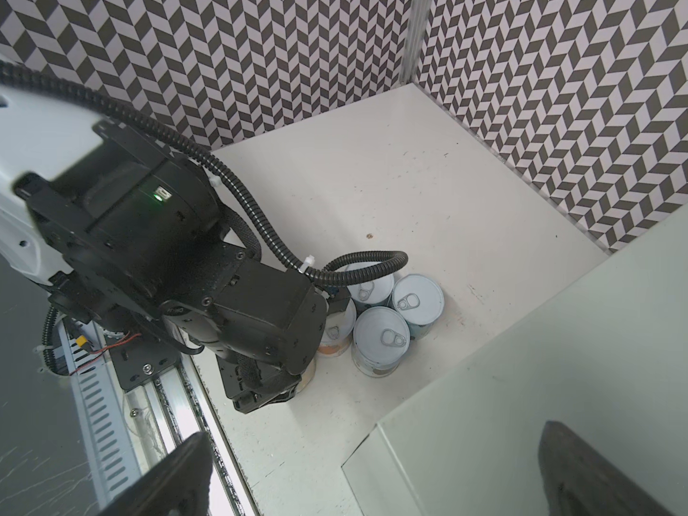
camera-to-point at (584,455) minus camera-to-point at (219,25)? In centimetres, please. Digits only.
-51.4

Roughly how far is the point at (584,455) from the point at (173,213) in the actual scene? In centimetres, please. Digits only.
20.6

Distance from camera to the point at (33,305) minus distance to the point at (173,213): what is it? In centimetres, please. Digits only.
28.9

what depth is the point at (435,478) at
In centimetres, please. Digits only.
8.8

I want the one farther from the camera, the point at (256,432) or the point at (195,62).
point at (195,62)

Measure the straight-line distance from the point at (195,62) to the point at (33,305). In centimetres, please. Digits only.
44.1

